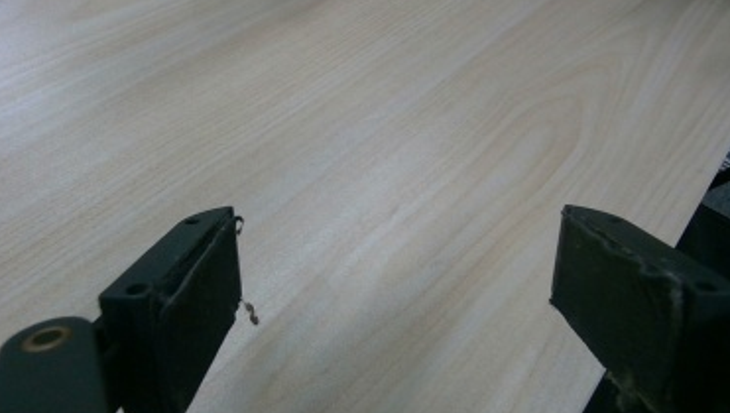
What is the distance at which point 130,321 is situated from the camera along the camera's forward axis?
0.062 m

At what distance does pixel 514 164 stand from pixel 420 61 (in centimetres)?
6.3

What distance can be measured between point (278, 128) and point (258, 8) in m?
0.075

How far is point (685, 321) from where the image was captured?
6.2 cm

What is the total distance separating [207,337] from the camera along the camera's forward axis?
79mm

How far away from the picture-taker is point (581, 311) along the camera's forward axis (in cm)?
8.6

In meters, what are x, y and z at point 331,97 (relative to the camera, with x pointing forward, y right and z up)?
(0.171, -0.013, 0.044)

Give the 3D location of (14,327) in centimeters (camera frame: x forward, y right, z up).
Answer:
(11.5, -9.5, -3.3)

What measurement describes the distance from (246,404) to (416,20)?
0.584ft

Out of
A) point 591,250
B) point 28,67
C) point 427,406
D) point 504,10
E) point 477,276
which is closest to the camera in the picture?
point 591,250

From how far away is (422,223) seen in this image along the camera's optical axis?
5.73 inches

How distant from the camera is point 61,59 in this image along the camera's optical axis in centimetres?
16.8

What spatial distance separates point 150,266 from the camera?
0.227 feet

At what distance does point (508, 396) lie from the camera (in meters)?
0.119

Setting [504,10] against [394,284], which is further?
[504,10]

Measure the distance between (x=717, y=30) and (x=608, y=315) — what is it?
0.236 metres

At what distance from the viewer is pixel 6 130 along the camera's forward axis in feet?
0.487

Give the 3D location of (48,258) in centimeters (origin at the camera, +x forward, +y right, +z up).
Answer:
(12.6, -9.4, -1.5)

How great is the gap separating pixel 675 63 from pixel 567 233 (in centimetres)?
17.9

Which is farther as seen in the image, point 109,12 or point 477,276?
point 109,12

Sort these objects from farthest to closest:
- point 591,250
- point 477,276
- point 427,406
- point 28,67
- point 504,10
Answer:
point 504,10 → point 28,67 → point 477,276 → point 427,406 → point 591,250

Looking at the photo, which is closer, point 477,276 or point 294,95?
point 477,276

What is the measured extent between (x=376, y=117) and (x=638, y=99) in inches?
4.80
